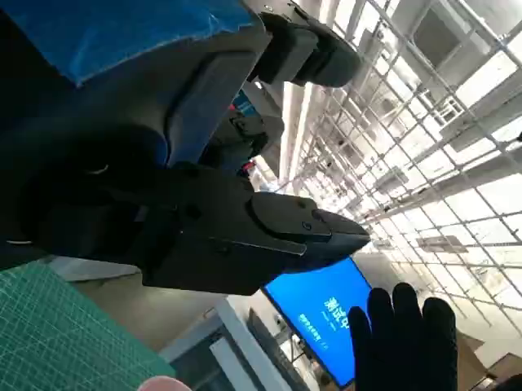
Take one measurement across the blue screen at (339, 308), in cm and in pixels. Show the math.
Actual span ≈ 32.8 cm
Opposite edges: (302, 338), (369, 285)
Apparent span = √((369 - 302)² + (338 - 285)²) = 85 px
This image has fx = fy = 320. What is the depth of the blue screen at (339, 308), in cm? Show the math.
Distance = focal length · actual span / apparent span = 320 · 32.8 / 85 = 123.5 cm
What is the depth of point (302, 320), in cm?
116.7
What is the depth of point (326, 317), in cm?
118.9
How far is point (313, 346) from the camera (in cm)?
116.8
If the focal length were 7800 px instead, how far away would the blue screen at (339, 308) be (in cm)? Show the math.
Distance = focal length · actual span / apparent span = 7800 · 32.8 / 85 = 3009.9 cm
